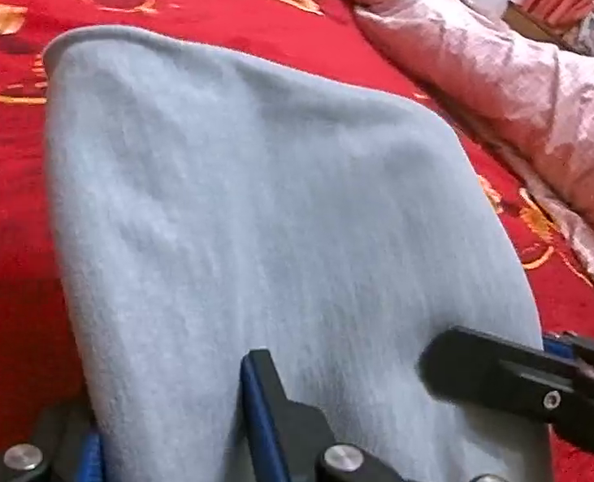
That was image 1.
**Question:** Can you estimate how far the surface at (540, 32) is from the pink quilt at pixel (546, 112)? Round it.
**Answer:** ~206 centimetres

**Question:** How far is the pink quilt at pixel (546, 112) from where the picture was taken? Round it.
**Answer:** ~68 centimetres

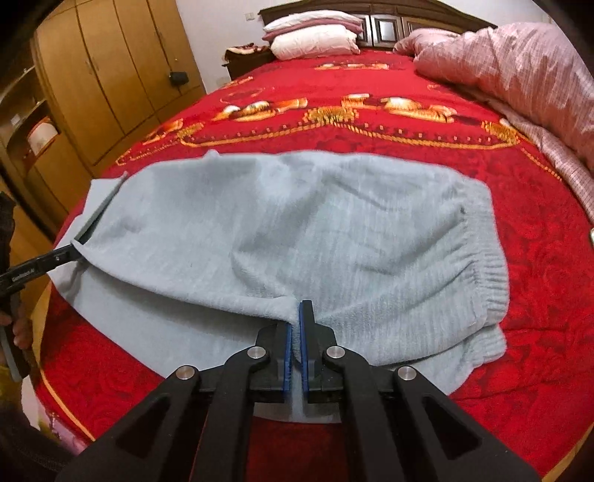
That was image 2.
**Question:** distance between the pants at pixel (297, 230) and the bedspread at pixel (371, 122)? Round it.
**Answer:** ~21 centimetres

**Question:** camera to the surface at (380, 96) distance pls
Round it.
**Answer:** ~33 centimetres

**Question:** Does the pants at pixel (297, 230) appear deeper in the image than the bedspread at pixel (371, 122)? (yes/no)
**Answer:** no

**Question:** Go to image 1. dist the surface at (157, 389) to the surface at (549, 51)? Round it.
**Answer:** ~83 centimetres

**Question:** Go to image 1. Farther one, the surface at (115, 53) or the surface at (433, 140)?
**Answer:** the surface at (433, 140)

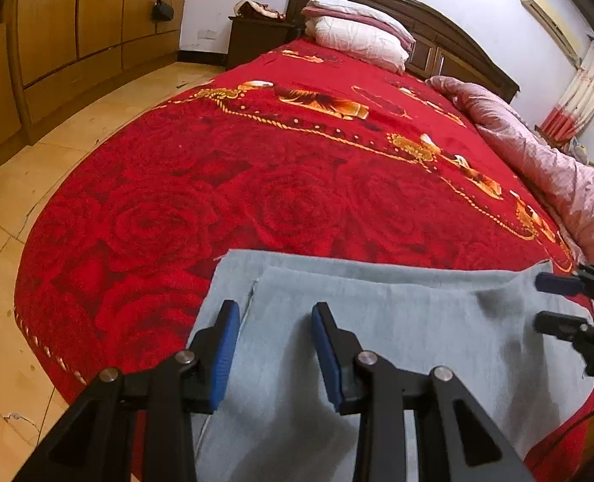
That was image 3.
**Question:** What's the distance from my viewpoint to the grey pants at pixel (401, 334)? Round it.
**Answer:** ~13 centimetres

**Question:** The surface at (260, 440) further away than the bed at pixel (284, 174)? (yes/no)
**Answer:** no

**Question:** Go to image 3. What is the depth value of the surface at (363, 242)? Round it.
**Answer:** ~17 centimetres

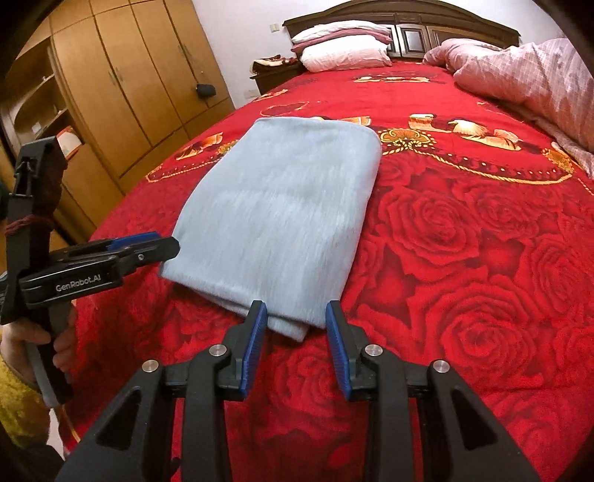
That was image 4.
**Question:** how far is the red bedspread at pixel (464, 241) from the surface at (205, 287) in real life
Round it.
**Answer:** ~19 centimetres

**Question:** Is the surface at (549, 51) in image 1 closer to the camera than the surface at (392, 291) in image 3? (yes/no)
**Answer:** no

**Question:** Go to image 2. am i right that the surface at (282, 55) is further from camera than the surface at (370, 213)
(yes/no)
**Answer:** yes

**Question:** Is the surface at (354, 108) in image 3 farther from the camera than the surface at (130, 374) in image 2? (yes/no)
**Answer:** yes

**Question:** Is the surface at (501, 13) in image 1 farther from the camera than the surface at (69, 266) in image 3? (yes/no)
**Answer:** yes

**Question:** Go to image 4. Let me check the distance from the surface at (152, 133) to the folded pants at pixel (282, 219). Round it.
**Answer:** ~196 centimetres

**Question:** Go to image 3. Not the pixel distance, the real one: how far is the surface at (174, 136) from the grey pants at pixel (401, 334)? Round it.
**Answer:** ~25 centimetres

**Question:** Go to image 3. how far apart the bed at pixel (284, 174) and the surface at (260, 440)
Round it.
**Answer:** ~18 centimetres

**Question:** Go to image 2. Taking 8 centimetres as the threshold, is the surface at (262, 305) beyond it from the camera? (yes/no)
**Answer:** yes

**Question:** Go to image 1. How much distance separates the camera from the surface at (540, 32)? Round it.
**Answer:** ~228 centimetres

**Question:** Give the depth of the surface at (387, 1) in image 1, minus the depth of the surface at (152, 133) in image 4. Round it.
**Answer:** -46 centimetres

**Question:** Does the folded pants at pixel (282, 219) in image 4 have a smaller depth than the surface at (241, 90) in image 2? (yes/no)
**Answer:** yes

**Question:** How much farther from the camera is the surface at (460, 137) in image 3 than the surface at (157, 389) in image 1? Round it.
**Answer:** 46 centimetres

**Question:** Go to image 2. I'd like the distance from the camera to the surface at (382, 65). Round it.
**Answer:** ~62 centimetres

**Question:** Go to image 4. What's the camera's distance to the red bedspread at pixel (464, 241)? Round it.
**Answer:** ~13 centimetres

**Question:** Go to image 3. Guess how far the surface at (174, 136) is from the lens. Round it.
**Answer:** ~21 centimetres

